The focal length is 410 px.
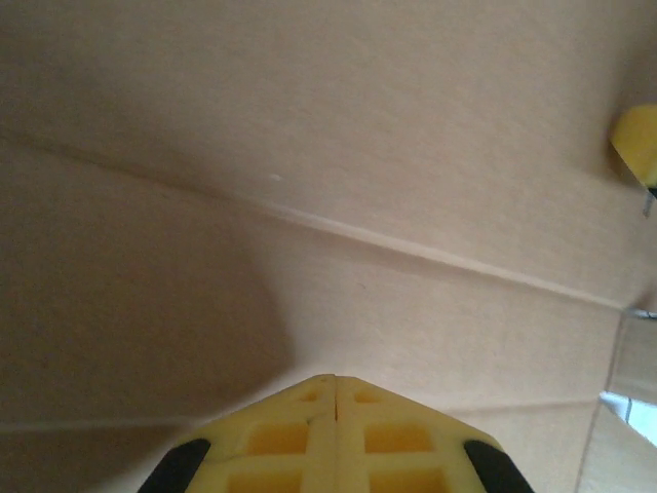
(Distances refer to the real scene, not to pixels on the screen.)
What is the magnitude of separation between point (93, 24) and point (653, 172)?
0.636 ft

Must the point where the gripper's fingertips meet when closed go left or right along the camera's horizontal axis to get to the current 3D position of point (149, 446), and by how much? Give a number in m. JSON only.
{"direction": "left", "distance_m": 0.041}

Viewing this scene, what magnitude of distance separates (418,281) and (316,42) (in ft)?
0.253

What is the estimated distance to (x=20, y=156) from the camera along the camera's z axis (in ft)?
0.234

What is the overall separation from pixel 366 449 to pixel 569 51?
0.570 feet

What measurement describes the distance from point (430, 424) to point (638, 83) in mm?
222

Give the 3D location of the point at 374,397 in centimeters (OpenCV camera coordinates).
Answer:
(0.9, 2.9, 8.0)

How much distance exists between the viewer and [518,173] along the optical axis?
0.155 metres

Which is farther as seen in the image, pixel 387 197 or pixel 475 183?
pixel 475 183

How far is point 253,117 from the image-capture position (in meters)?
0.094

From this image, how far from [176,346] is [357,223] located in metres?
0.057

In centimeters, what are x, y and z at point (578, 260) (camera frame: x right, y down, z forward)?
(11.9, 0.5, 19.1)

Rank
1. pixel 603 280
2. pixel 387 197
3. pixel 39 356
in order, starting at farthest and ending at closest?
pixel 603 280 → pixel 387 197 → pixel 39 356

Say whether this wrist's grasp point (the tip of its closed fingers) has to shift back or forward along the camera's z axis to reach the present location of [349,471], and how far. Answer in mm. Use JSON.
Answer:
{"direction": "back", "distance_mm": 37}

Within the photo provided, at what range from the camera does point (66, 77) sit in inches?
2.90

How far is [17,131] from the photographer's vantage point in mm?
71

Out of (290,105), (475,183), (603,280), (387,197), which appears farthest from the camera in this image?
(603,280)

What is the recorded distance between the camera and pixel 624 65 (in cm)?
19.1

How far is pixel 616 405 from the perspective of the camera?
0.241m

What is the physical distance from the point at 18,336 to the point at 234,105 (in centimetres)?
6.3

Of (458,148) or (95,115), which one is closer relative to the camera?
(95,115)

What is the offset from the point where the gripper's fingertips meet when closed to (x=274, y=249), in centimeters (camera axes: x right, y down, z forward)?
(-1.4, -3.4, 0.8)

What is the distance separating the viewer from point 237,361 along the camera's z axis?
100 millimetres

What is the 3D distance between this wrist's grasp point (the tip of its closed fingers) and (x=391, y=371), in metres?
0.042

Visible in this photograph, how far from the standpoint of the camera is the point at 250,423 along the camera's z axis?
0.071 meters

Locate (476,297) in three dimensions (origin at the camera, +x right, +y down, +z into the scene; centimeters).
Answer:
(5.6, 1.8, 15.1)

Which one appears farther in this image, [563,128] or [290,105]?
[563,128]
